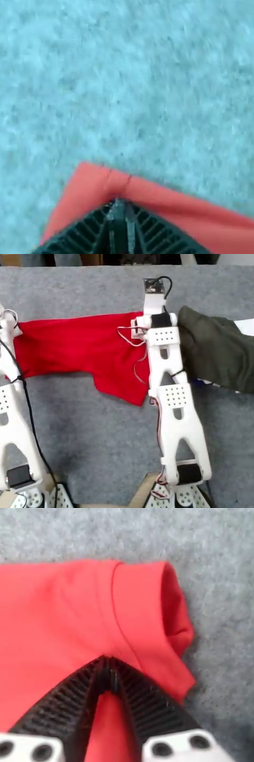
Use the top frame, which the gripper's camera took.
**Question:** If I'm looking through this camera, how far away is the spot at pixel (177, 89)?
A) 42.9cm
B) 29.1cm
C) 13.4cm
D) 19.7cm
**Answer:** C

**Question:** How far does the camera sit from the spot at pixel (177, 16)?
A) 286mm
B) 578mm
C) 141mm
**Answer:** C

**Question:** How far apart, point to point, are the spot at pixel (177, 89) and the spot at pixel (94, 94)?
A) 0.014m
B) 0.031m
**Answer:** B

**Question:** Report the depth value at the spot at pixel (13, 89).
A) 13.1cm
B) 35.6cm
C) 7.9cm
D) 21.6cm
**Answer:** A

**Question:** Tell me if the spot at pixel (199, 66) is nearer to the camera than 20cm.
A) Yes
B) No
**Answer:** A

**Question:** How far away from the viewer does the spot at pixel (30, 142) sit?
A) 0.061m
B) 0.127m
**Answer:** B

